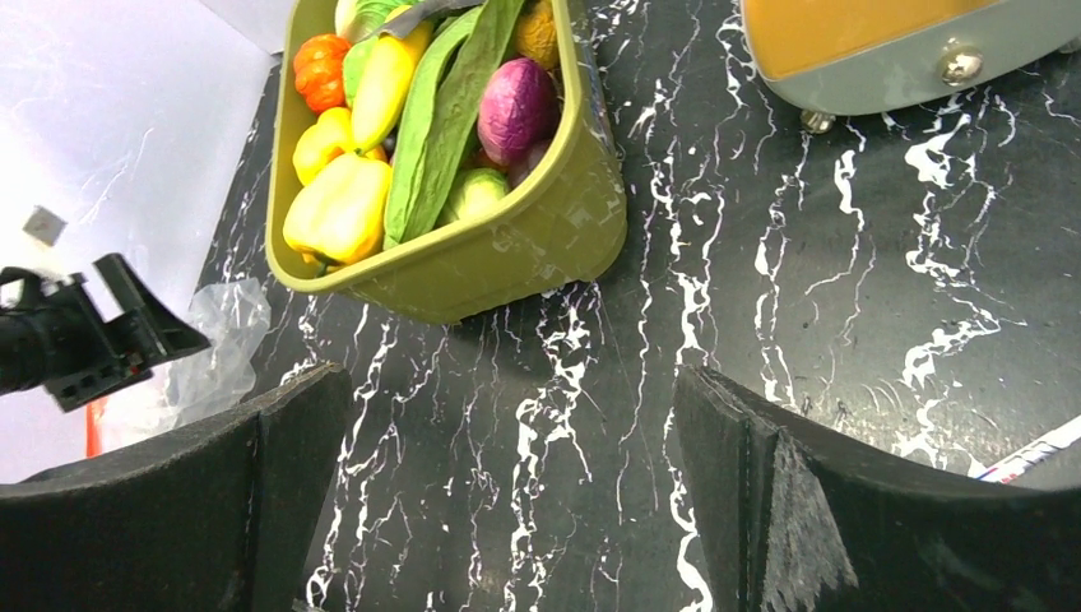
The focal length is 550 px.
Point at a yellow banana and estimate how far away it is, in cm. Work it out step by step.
Location: (384, 83)
Edge pixels: (359, 148), (403, 39)
Size in pixels = sqrt((403 - 359)^2 + (148 - 39)^2) = 118 px
True size ≈ 9.0 cm
Distance from the camera = focal length * true size / size in pixels = 550 * 9.0 / 118 = 41.9 cm
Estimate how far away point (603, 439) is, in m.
0.435
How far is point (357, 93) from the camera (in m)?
0.415
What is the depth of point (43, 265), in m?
0.437
